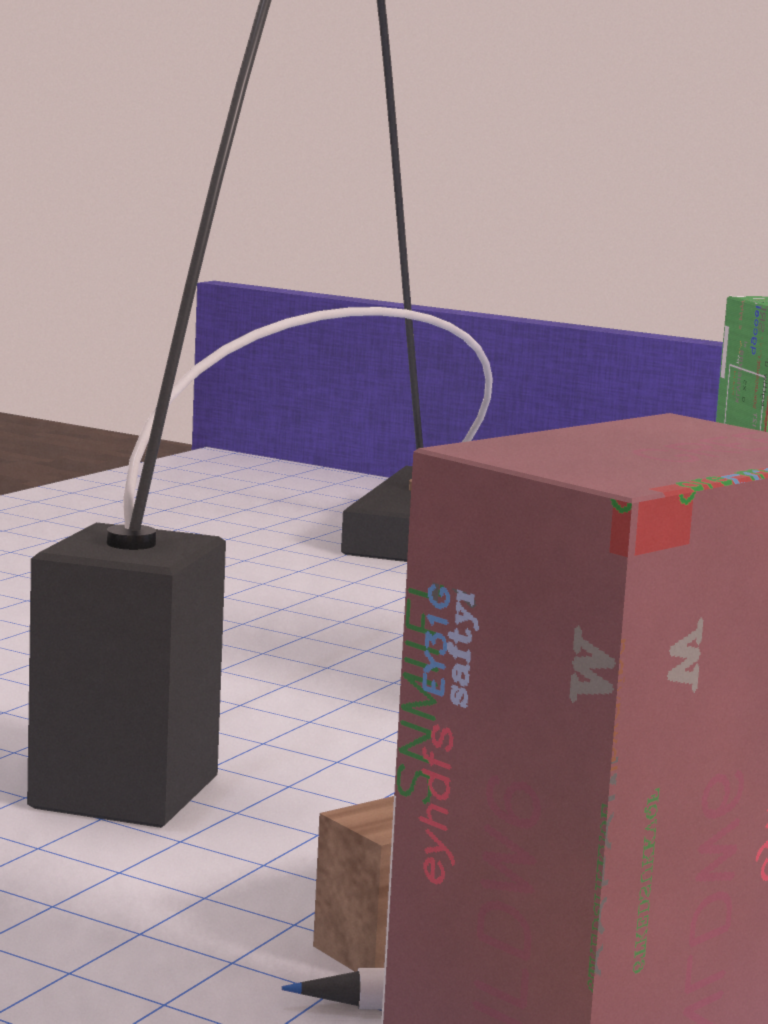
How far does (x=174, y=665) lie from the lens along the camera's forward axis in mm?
685

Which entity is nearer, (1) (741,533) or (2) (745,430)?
(1) (741,533)

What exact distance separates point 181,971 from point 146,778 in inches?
4.43

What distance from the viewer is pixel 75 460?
5.757 m

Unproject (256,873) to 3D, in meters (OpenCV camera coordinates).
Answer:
(-0.041, 0.116, 0.661)

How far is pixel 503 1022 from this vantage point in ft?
1.476

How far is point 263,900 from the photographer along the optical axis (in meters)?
0.640

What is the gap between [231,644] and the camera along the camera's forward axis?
91.2 cm

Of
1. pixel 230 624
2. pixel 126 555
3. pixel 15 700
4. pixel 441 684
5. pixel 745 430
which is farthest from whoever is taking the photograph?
pixel 230 624

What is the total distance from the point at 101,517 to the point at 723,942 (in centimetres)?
72.2

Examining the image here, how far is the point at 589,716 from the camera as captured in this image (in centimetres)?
42.2

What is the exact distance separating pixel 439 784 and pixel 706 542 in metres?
0.081

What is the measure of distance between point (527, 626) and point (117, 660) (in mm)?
281

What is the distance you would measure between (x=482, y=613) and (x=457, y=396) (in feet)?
2.689

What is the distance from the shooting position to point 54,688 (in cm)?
69.3

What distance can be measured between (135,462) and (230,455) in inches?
24.30

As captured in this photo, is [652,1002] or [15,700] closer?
[652,1002]

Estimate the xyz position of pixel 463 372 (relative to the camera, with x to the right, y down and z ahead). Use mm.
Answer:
(48, -85, 1249)

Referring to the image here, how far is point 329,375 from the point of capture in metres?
1.298

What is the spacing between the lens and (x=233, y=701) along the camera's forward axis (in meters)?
0.833

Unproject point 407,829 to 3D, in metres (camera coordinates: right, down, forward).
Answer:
(0.005, 0.072, 0.464)

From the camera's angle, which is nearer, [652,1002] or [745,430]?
[652,1002]

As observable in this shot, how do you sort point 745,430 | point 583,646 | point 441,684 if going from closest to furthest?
point 583,646 → point 441,684 → point 745,430
